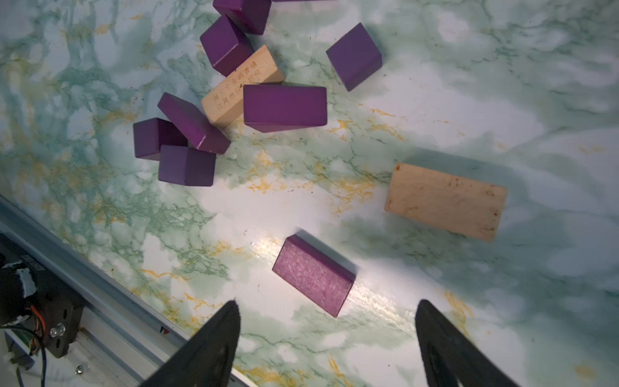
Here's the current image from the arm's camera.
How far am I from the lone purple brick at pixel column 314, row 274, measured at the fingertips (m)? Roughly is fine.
0.07 meters
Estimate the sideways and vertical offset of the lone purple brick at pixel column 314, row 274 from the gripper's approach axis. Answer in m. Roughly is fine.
left 0.01 meters and down 0.04 meters
